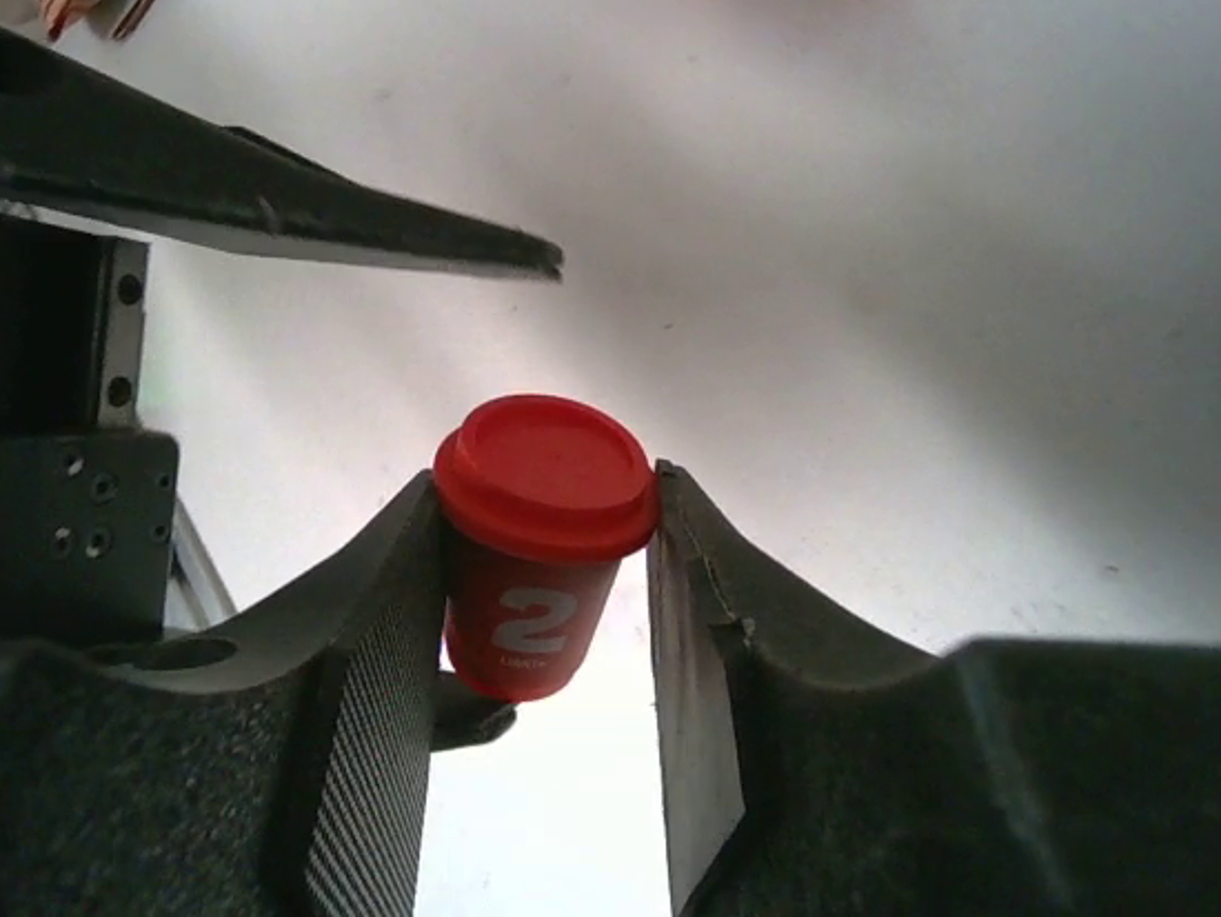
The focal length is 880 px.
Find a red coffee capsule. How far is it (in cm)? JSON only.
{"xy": [547, 485], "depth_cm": 12.7}
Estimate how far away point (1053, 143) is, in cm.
20.2
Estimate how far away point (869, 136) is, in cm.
22.6
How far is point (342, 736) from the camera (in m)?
0.07
